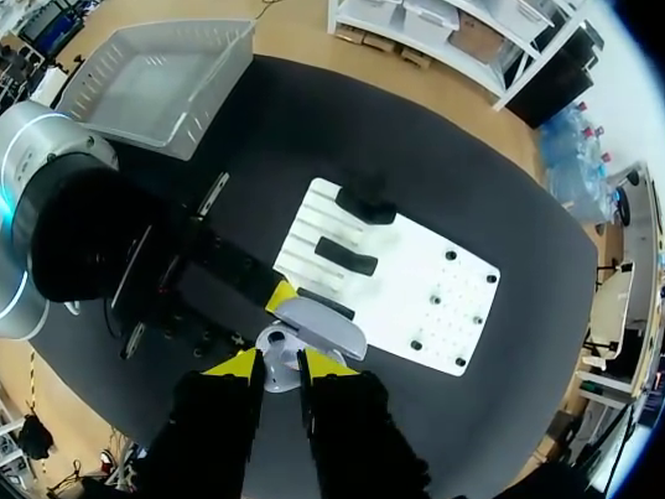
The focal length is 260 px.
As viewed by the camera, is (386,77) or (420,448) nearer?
(420,448)

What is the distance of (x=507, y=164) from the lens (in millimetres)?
358

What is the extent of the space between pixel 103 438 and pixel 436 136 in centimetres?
202.0

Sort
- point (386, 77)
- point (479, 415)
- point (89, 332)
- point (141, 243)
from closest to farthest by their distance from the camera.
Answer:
point (141, 243) < point (89, 332) < point (479, 415) < point (386, 77)

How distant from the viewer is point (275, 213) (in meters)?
0.307

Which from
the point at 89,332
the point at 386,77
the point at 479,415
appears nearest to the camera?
the point at 89,332

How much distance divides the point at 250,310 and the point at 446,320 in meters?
0.247

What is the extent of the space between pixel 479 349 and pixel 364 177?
292mm

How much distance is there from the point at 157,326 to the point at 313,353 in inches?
3.49

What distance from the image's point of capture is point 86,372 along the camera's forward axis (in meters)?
0.245

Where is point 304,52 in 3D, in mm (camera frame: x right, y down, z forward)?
(-112, -1137, 1192)

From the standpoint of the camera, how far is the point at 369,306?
30.2 cm

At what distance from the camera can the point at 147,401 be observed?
25.9 cm

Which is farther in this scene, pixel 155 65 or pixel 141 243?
pixel 155 65

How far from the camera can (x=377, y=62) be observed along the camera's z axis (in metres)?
1.226

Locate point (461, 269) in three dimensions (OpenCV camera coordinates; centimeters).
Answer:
(17.3, 2.5, 32.0)

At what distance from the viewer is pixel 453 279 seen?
31.8cm

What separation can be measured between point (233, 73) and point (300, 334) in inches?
14.42

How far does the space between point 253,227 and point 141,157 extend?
0.214 meters

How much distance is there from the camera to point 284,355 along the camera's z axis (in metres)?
0.122

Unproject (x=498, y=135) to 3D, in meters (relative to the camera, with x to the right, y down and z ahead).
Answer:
(1.036, -0.681, 1.247)

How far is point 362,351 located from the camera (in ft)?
0.385

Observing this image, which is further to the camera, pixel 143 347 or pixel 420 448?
pixel 420 448
